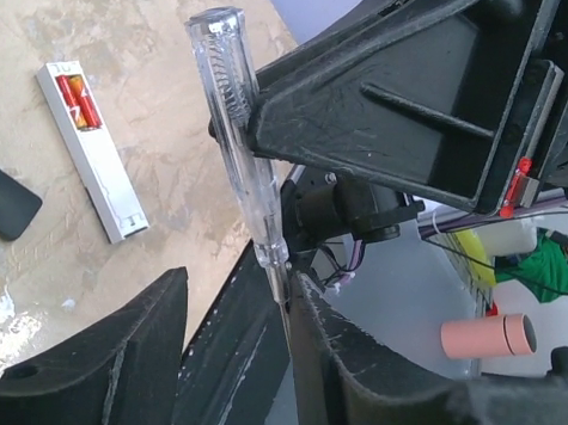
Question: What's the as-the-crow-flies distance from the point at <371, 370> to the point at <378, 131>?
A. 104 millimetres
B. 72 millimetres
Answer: B

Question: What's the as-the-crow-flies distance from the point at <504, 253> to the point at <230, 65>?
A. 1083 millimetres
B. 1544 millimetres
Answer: A

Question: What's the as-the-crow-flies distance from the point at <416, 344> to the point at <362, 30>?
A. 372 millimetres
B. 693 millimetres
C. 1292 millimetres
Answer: B

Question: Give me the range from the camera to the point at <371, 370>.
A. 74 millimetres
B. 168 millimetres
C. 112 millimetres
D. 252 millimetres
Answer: A

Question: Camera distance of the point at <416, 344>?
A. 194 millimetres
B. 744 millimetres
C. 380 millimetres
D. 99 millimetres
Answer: B

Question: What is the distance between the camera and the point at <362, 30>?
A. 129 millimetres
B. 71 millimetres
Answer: A

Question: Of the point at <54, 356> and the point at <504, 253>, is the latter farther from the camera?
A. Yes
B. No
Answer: A

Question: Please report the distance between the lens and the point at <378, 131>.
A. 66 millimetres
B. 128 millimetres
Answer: B

